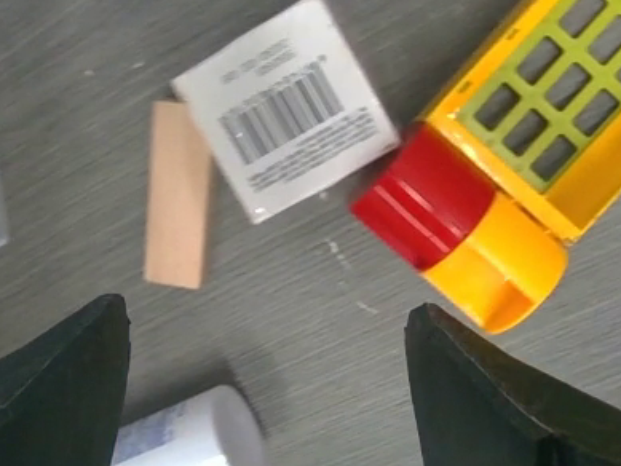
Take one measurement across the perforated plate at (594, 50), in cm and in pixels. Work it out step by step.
Actual span ≈ 4.6 cm
Edge pixels: (523, 40), (611, 122)
Apparent span = √((611 − 523)² + (122 − 40)²) = 120 px
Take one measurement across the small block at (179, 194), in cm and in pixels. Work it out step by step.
Actual span ≈ 2.5 cm
Edge pixels: (149, 193), (210, 196)
Apparent span = √((210 − 149)² + (196 − 193)²) = 61 px
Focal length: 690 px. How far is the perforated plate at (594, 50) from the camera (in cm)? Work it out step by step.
Distance from the camera = focal length × actual span ÷ apparent span = 690 × 4.6 ÷ 120 = 26.4 cm
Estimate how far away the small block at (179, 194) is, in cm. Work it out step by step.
Distance from the camera = focal length × actual span ÷ apparent span = 690 × 2.5 ÷ 61 = 28.3 cm
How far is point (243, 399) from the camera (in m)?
0.306
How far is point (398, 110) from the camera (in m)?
0.267
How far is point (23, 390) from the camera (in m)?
0.092
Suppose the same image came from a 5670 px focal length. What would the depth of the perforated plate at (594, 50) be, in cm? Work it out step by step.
Distance from the camera = focal length × actual span ÷ apparent span = 5670 × 4.6 ÷ 120 = 217.3 cm
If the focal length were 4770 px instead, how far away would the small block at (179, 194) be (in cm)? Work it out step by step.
Distance from the camera = focal length × actual span ÷ apparent span = 4770 × 2.5 ÷ 61 = 195.5 cm
